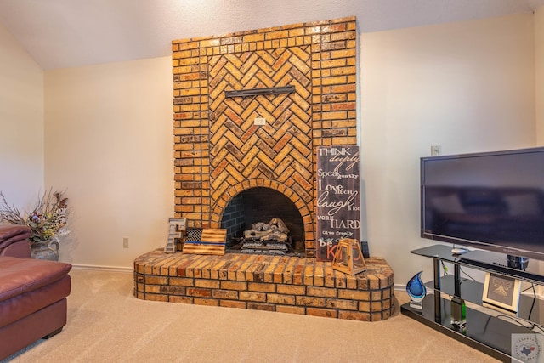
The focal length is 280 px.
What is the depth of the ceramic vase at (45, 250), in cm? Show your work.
Endpoints: (30, 249), (59, 249)
Real size ~ 31.3 cm
Apparent size = 59 - 30 = 29 px
Depth = focal length * real size / apparent size = 280 * 31.3 / 29 = 302.2 cm
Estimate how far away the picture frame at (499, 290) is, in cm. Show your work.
Endpoints: (483, 288), (519, 297)
Real size ~ 22.5 cm
Apparent size = sqrt((519 - 483)**2 + (297 - 288)**2) = 37 px
Depth = focal length * real size / apparent size = 280 * 22.5 / 37 = 170.3 cm
